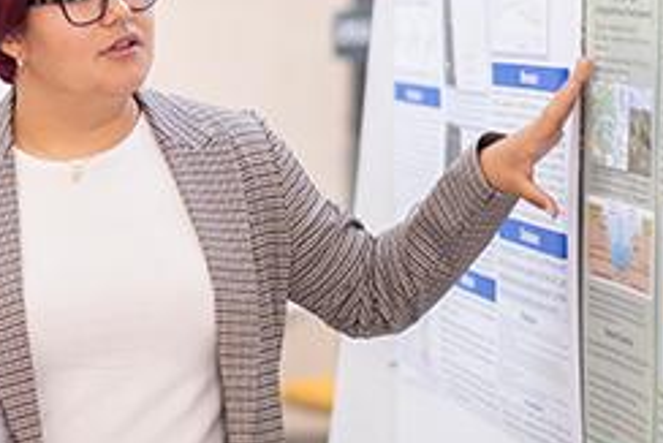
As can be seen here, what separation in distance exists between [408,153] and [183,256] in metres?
0.70

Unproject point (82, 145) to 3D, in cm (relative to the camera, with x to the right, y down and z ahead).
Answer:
(-30, -9, 275)

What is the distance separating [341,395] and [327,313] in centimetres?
70

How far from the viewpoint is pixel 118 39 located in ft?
8.77

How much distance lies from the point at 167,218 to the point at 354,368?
34.8 inches

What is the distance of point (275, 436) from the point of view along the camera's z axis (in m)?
2.77

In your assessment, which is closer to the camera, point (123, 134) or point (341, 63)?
point (123, 134)

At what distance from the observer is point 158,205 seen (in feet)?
8.92

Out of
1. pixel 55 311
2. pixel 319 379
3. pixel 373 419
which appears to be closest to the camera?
pixel 55 311

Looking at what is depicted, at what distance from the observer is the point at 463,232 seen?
2774 mm

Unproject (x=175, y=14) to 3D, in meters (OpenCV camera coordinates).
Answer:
(-0.49, -0.64, 7.06)

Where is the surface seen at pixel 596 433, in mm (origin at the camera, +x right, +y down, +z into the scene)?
(315, 252, 2752)

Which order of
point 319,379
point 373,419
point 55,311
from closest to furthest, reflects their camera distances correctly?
point 55,311, point 373,419, point 319,379

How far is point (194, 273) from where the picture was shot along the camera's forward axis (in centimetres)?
268

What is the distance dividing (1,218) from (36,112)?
153 mm

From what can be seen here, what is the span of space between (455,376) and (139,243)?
67 cm

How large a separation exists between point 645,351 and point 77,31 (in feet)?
2.47

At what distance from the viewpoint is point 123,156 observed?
2.74 metres

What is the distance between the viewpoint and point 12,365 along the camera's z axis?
8.61ft

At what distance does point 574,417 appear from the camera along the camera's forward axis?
2813 mm

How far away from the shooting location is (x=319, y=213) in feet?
9.30

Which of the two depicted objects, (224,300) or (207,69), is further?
(207,69)

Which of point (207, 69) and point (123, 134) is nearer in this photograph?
point (123, 134)
